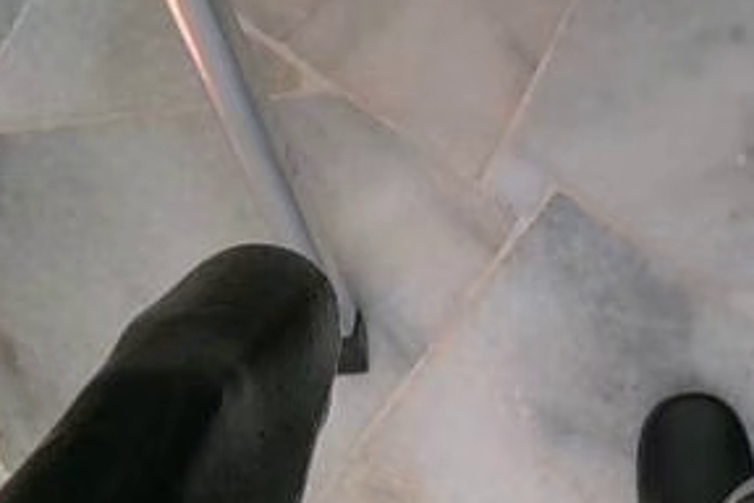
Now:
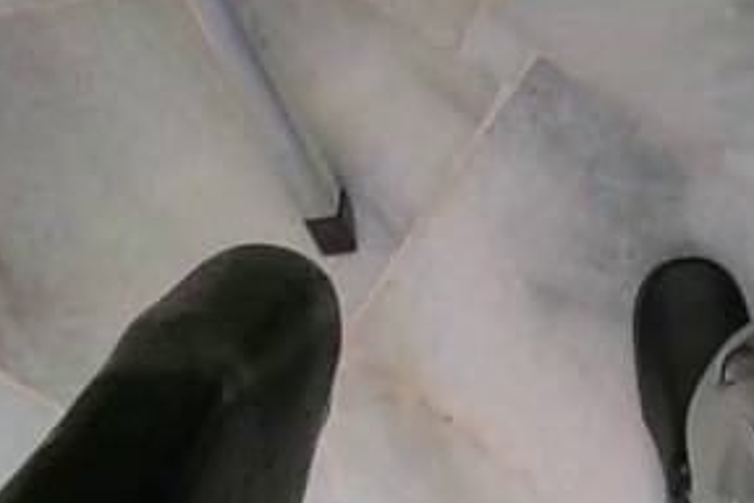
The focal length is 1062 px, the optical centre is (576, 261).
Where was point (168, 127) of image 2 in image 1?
[194, 241]
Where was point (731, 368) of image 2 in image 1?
out of view
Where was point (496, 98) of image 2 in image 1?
[513, 228]
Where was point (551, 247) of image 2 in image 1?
[559, 376]
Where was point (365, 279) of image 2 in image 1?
[374, 399]
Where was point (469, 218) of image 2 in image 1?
[481, 344]
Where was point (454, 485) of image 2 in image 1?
out of view
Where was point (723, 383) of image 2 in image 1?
out of view
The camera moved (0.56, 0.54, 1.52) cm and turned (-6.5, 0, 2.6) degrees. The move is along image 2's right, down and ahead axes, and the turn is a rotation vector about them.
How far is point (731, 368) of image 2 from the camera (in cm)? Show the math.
Same point in image 1: out of view, so can't triangulate
Depth by eye ≈ 34.8 cm
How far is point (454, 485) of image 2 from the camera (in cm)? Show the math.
Same point in image 1: out of view, so can't triangulate
Depth by eye ≈ 62.4 cm
